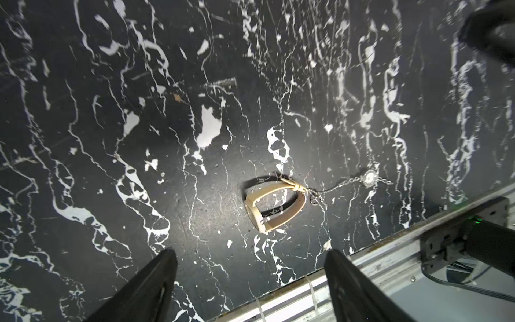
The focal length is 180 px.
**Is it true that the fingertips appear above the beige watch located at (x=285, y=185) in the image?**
no

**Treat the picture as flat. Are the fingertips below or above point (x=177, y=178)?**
below

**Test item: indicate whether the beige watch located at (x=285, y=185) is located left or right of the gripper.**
right

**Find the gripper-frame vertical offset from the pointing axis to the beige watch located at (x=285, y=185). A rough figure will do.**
4 cm down

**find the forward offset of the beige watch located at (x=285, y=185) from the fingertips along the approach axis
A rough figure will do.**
12 cm

